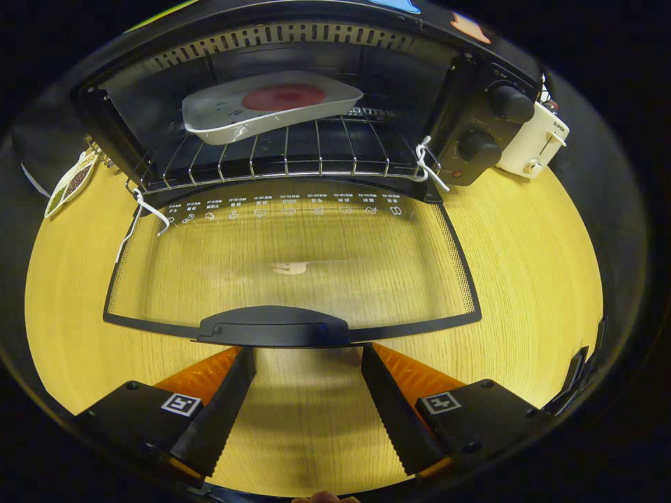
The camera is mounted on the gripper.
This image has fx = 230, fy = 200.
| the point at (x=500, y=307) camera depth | 6.3 inches |
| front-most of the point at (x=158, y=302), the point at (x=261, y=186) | the point at (x=158, y=302) |
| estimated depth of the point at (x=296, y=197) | 7.5 inches |
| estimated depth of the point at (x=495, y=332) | 5.7 inches |
